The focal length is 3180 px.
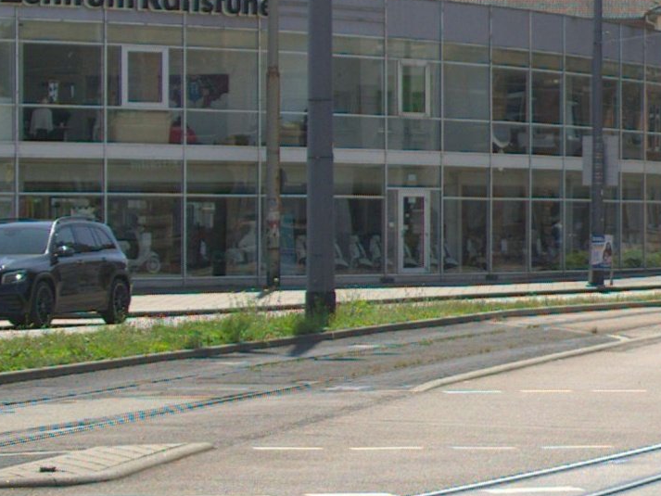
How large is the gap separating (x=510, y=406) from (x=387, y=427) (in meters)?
2.70

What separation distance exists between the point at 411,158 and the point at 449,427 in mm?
56036

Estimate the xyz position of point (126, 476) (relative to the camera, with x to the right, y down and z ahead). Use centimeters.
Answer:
(-117, 131, 1843)

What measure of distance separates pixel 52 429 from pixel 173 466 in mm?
4077

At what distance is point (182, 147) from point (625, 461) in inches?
2140

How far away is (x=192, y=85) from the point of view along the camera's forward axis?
245ft

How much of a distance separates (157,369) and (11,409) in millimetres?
5581

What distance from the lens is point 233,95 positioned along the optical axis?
257ft

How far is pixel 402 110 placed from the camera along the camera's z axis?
7925cm

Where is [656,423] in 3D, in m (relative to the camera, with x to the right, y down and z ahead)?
(2.53, 1.35, 24.58)

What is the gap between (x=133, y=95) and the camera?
7376cm

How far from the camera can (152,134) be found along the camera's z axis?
7435cm

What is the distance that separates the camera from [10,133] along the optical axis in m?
72.5

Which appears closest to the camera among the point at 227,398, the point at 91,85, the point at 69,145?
the point at 227,398

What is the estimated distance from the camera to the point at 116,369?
102 ft

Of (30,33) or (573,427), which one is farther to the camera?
(30,33)

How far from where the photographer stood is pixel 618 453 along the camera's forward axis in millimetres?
21135

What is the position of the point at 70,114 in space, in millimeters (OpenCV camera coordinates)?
(-6049, -3086, 74546)

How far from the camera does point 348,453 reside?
2064cm

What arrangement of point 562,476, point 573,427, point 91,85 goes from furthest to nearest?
point 91,85, point 573,427, point 562,476

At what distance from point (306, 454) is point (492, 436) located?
8.46ft

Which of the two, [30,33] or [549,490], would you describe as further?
[30,33]

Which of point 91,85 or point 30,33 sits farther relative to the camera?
point 91,85
